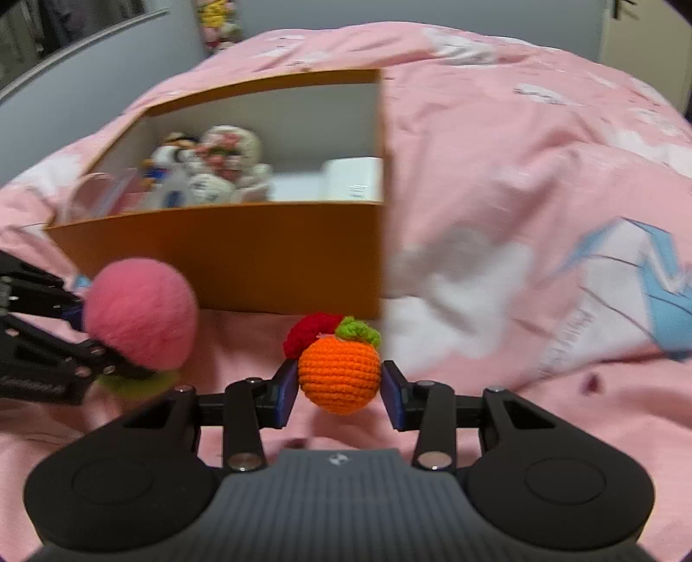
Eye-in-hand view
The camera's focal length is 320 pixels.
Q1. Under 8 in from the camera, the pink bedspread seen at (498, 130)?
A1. no

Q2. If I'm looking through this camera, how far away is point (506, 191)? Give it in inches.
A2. about 7.8 in

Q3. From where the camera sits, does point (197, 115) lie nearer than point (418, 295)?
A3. no

